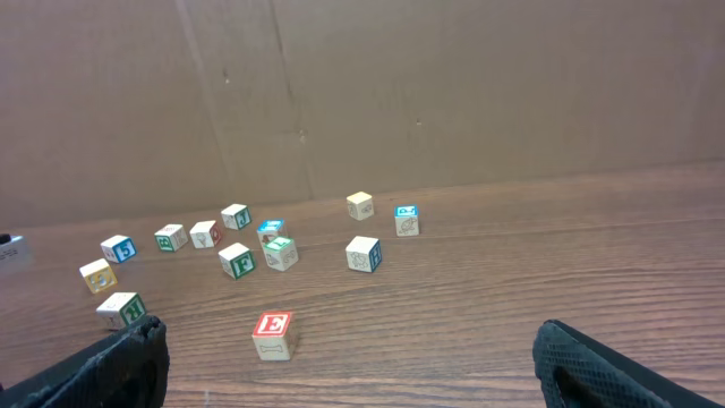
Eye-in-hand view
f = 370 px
Suppose another picture is butted against this photo's right edge. Is the green-faced cube @ (x=235, y=255) nearer that shared border than the opposite edge? Answer: no
Suppose you tipped the photo onto its side so its top edge faced right. Which of the pale wooden cube @ (x=275, y=336) or the green-faced cube @ (x=235, y=255) would sit nearer the right edge? Answer: the green-faced cube
Is the green-faced cube @ (x=235, y=255) neither left of the centre nor in the exact middle of the photo? Answer: no
